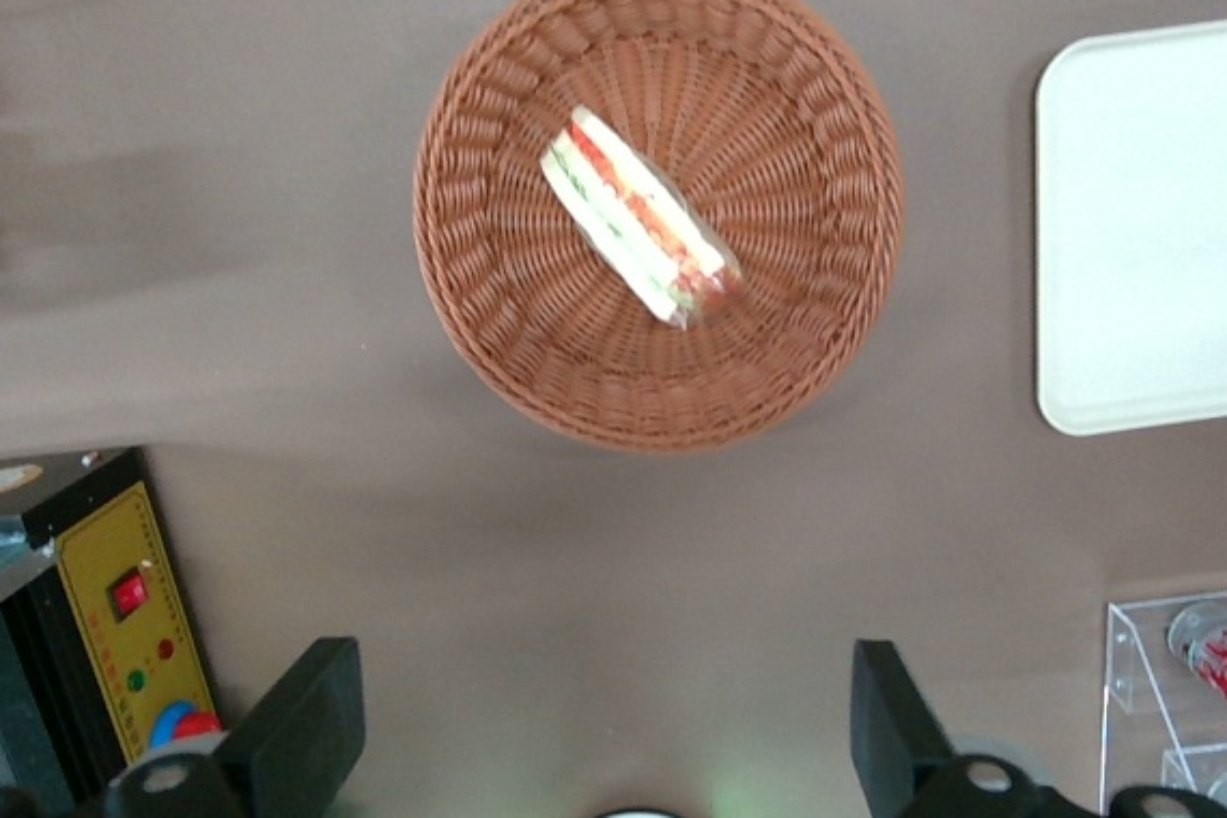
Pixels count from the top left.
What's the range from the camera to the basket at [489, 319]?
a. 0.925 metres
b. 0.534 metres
b.
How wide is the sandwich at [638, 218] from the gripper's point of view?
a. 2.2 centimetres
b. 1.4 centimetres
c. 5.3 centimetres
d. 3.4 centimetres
c.
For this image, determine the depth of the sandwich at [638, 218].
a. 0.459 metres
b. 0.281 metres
a.
